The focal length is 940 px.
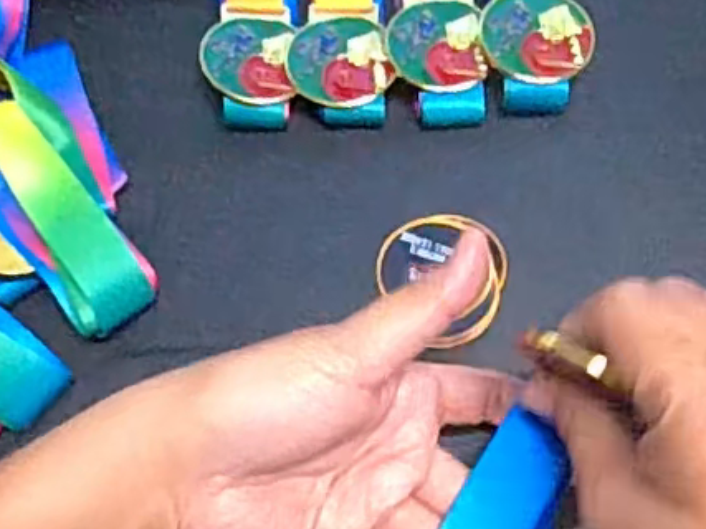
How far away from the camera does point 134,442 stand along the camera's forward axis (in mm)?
275

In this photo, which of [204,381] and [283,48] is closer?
[204,381]

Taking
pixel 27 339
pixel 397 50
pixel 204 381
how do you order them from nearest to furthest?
pixel 204 381
pixel 27 339
pixel 397 50

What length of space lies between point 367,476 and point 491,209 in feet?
0.536

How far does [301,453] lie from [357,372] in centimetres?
3.0

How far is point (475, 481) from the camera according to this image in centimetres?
30.2

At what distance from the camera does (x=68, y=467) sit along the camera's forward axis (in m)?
0.276

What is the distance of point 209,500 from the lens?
11.09 inches

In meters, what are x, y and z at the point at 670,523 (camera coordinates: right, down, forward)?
(0.078, 0.064, 0.227)

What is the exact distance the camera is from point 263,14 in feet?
1.397

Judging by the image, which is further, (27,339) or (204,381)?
(27,339)

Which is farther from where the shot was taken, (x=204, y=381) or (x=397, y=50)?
(x=397, y=50)

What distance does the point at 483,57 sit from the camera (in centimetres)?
40.2

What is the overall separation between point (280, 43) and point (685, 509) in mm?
272

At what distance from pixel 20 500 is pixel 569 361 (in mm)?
163

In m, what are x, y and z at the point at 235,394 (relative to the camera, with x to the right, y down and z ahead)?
(-0.034, 0.038, 0.272)

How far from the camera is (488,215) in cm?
42.7

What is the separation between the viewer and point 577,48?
1.313ft

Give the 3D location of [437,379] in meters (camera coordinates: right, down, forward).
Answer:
(0.029, 0.039, 0.316)

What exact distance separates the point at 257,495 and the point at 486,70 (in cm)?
20.9

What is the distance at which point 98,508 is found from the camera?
27.2 cm

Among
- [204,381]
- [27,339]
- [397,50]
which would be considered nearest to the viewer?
[204,381]
